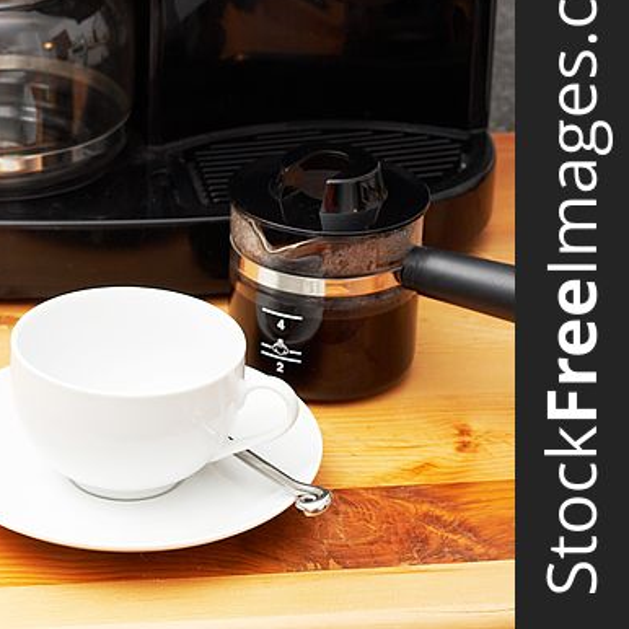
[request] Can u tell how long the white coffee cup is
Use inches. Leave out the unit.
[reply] 4.3
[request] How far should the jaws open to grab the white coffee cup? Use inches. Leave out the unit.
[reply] 3.1
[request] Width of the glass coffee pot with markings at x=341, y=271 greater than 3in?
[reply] yes
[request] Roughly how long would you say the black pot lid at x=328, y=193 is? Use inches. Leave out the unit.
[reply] 3.2
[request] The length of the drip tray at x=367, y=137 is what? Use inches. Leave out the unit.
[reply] 5.5
